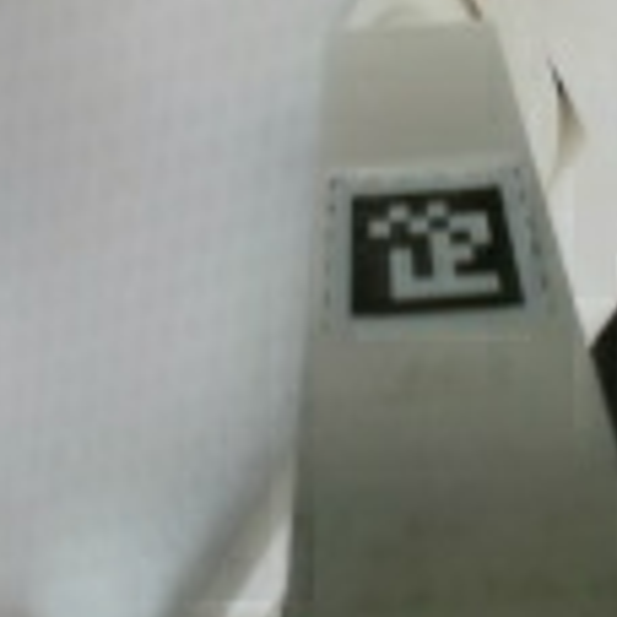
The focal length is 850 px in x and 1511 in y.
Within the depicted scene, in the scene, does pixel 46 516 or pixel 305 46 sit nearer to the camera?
pixel 305 46

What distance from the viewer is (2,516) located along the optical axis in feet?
0.77

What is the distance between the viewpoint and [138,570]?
0.764 ft

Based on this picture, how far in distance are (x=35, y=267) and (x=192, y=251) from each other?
39mm

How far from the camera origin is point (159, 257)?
0.21m

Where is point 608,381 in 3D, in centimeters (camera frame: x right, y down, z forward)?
(7.5, 1.0, 20.7)

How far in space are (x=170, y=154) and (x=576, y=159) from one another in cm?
9.6

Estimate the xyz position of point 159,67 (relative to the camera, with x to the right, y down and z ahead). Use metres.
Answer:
(-0.035, -0.032, 0.205)

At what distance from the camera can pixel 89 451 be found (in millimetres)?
228

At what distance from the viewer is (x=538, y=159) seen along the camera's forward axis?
169mm

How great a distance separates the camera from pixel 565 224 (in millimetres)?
172

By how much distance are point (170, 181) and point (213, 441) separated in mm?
39

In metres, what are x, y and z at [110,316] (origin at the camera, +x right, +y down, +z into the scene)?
(-0.049, 0.001, 0.220)

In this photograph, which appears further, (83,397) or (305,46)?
(83,397)

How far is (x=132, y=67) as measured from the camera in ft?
0.68

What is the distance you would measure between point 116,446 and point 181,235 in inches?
1.47

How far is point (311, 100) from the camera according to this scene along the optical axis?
20.1 cm

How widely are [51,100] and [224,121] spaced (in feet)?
0.14

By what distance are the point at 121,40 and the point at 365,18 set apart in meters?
0.07

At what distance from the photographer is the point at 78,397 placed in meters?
0.23
